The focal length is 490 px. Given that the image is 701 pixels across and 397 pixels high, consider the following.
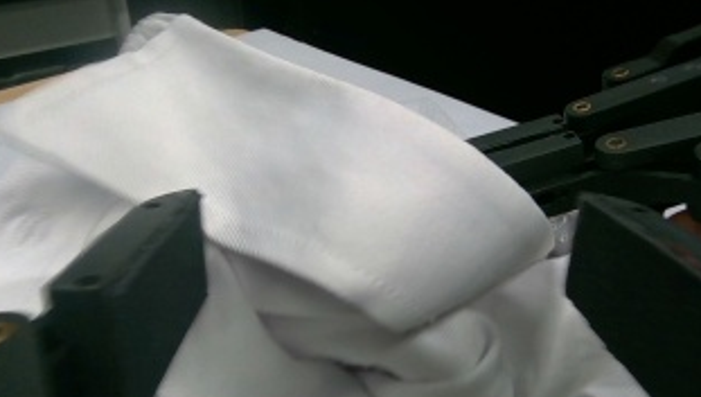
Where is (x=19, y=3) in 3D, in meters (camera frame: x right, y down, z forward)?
(-0.970, -0.571, 1.398)

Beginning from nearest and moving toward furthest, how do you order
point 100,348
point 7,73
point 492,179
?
point 100,348, point 492,179, point 7,73

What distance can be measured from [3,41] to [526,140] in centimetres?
170.3

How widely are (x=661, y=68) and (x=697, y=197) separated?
51 millimetres

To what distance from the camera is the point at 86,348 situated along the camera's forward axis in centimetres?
6.3

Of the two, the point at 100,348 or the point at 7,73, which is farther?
the point at 7,73

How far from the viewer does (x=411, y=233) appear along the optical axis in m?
0.129

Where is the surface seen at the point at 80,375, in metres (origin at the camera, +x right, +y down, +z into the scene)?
(-0.036, 0.023, 0.063)

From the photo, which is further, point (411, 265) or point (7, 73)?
point (7, 73)

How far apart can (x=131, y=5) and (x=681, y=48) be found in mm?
1760

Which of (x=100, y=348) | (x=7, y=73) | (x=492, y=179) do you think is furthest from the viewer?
(x=7, y=73)

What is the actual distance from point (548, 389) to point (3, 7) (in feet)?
5.614

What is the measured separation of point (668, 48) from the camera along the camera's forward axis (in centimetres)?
15.5

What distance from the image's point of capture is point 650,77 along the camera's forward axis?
146 millimetres

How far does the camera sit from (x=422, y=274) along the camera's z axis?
12.8 centimetres

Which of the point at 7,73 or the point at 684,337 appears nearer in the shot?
the point at 684,337

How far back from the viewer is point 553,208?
0.459ft

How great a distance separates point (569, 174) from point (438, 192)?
4.1cm

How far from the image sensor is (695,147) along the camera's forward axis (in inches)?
4.89

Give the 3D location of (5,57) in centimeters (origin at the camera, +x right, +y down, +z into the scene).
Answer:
(-103.2, -42.1, 142.9)

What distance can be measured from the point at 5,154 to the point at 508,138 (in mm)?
333

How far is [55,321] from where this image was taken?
0.207ft

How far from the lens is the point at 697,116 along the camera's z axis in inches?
5.14
